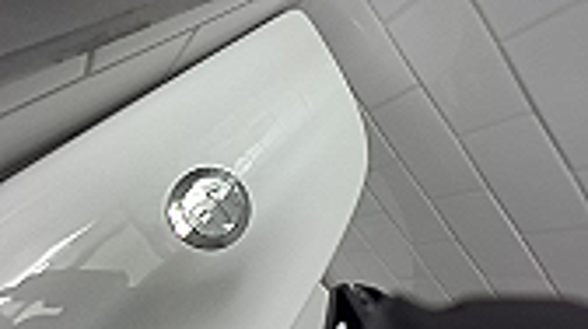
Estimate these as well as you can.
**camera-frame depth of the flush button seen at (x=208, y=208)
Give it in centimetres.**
That's 22.1 centimetres.

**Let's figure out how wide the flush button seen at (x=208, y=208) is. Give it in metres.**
It's about 0.059 metres across.

